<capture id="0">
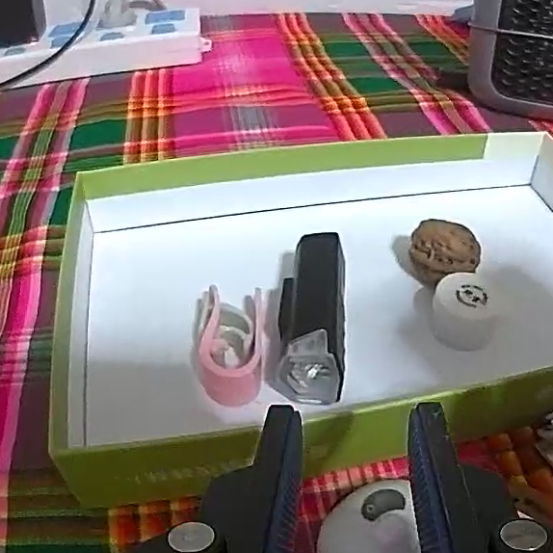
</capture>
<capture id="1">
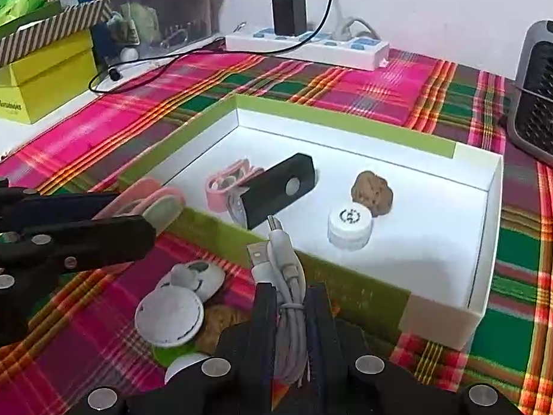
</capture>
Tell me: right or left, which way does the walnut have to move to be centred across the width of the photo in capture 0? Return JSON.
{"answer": "left"}
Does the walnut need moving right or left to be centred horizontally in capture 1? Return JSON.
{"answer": "left"}
